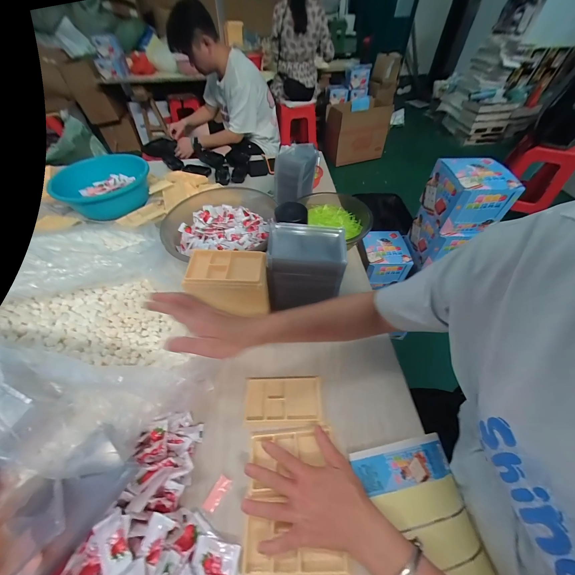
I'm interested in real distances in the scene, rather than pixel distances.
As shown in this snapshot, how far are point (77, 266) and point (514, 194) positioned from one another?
38.73 inches

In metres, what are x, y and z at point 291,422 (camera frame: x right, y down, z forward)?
(0.006, 0.223, 0.400)

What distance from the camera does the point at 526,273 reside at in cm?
20.2

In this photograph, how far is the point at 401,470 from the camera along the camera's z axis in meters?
0.353

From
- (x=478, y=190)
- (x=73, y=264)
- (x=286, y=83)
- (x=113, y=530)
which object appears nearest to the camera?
(x=113, y=530)

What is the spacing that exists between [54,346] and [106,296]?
12.4cm

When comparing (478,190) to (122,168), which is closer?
(478,190)

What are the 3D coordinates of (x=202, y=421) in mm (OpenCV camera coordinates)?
(-143, 225, 408)

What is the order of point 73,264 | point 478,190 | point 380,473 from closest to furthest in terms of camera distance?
point 380,473
point 73,264
point 478,190

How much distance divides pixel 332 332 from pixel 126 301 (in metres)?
0.440

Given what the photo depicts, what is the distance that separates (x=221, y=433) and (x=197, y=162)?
100.6cm

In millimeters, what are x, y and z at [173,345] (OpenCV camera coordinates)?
(-145, 73, 308)

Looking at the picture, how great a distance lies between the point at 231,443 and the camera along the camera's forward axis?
0.389 meters

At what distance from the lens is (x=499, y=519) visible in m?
0.308

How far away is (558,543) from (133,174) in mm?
1230

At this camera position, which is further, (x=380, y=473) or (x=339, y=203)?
(x=339, y=203)

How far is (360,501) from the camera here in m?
0.305

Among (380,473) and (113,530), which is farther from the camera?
(380,473)

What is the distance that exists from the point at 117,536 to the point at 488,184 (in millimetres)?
961

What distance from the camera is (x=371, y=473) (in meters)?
0.352

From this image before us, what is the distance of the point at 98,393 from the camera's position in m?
0.306

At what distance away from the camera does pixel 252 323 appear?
351 mm

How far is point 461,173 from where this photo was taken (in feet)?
2.117
